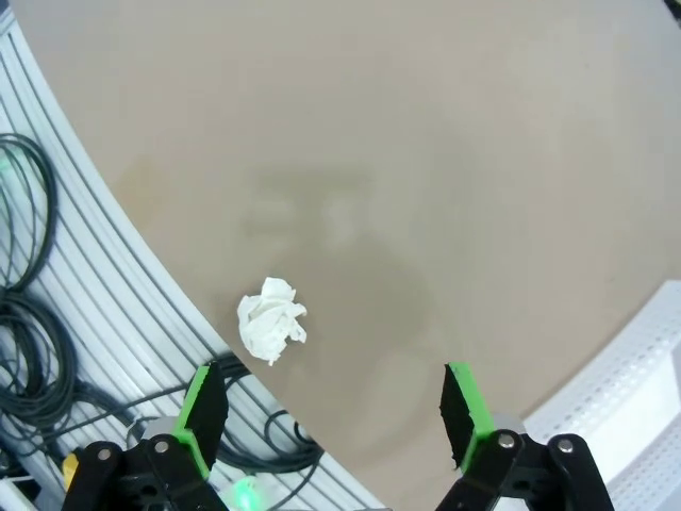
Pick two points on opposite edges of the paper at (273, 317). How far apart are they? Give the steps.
Physical size: about 4.4 cm
Opposite edges: (242, 340), (294, 303)
Apparent size = sqrt((294 - 242)^2 + (340 - 303)^2) = 64 px
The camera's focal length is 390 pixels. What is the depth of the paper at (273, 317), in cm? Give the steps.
Depth = focal length * physical size / apparent size = 390 * 4.4 / 64 = 26.8 cm
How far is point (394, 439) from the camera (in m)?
0.303
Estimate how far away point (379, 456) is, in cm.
30.5
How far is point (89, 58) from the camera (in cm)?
24.5
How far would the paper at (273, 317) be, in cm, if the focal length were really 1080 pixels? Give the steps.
Depth = focal length * physical size / apparent size = 1080 * 4.4 / 64 = 74.2 cm
